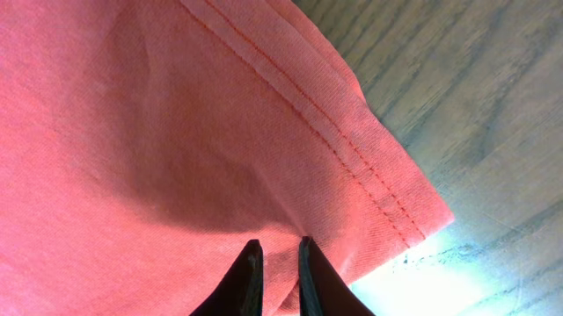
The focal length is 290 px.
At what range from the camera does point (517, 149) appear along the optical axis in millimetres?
104

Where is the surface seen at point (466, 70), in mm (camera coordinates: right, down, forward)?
(64, -29, 96)

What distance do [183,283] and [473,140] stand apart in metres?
0.125

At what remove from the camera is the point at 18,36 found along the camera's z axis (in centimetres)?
9.0

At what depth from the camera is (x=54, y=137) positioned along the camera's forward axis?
0.100 meters

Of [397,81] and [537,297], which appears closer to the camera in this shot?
[397,81]

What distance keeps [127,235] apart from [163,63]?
67 millimetres

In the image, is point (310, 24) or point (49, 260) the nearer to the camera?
point (310, 24)

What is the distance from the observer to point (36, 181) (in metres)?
0.104

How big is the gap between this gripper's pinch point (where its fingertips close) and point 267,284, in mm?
26

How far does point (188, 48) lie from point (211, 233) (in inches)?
2.62

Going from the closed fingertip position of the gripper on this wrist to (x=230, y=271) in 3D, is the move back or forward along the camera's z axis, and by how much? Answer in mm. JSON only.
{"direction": "back", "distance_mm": 23}

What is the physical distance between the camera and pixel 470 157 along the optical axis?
0.343 ft

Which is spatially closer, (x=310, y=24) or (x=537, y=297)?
(x=310, y=24)

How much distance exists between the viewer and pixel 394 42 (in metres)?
0.094

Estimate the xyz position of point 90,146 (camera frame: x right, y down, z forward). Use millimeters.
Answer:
(-67, -4, 100)

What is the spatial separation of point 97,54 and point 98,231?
65mm

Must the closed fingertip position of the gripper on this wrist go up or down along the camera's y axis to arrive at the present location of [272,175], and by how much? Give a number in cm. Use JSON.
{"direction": "up", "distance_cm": 2.8}

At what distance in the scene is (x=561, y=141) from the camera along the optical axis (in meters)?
0.103

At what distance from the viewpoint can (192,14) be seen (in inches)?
3.54

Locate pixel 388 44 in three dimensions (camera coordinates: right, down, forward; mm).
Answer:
(36, -37, 94)

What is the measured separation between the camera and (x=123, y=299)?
11.9cm

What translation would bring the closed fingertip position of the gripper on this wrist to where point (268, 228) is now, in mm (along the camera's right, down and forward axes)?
(-4, -8, 13)

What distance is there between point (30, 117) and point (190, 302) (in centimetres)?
9.2

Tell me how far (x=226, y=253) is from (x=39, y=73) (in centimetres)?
9.0
